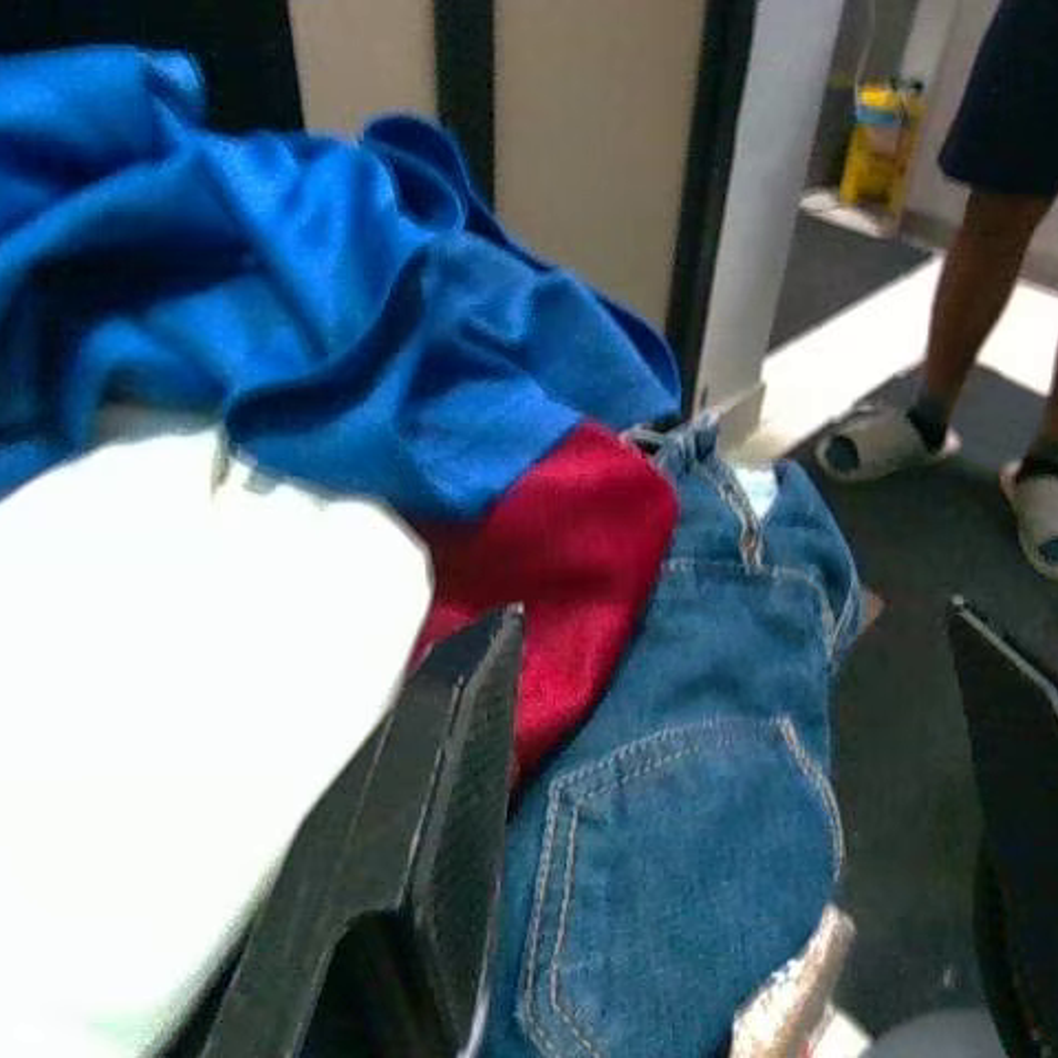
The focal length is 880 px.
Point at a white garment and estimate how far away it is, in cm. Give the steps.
Position in the image: (177, 638)
Edges: (185, 435), (185, 1015)
Span in pixels = 1015 - 435 = 580 px
Actual span ≈ 11.5 cm
Distance from the camera = focal length * actual span / span in pixels = 880 * 11.5 / 580 = 17.4 cm
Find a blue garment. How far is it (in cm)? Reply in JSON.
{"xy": [673, 860], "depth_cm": 21.0}
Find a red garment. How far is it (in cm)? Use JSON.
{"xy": [574, 541], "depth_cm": 22.9}
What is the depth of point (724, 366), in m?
1.213
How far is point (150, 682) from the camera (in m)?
0.166
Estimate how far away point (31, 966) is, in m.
0.149
